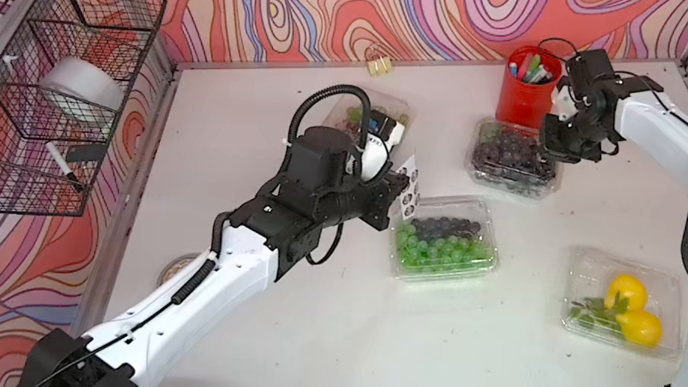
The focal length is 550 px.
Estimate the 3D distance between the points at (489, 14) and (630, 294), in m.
0.620
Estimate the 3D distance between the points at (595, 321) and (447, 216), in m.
0.286
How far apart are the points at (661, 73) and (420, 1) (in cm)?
56.0
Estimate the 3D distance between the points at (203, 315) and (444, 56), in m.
0.880
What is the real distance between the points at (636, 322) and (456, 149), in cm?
43.5
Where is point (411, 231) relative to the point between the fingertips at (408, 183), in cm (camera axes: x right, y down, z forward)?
0.4, 9.5, 12.0
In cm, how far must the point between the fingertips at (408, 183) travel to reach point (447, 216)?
18.3
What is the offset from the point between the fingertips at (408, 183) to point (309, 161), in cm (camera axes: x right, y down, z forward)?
-11.1, -4.9, -19.8
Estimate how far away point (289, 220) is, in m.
0.616
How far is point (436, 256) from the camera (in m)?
0.885
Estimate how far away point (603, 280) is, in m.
0.914
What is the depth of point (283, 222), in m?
0.589
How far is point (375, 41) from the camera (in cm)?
122.3
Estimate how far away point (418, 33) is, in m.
1.214
